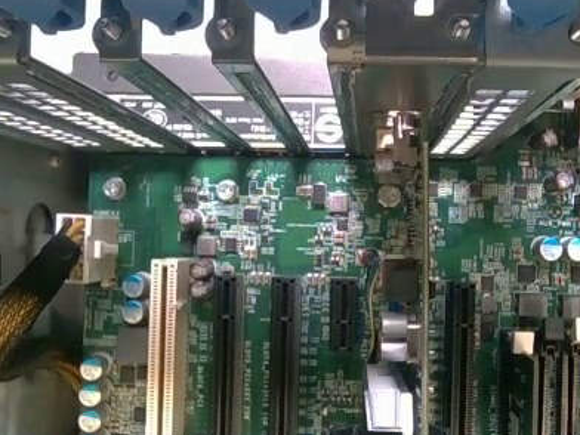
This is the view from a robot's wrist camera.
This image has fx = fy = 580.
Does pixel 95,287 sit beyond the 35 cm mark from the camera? Nope
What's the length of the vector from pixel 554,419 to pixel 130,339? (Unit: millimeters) About 154 mm
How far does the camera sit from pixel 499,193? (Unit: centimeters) About 20.4 cm
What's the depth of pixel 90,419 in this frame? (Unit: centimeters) About 21.3 cm
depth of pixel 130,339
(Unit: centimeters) About 21.6 cm
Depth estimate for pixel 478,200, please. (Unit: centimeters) About 20.5 cm
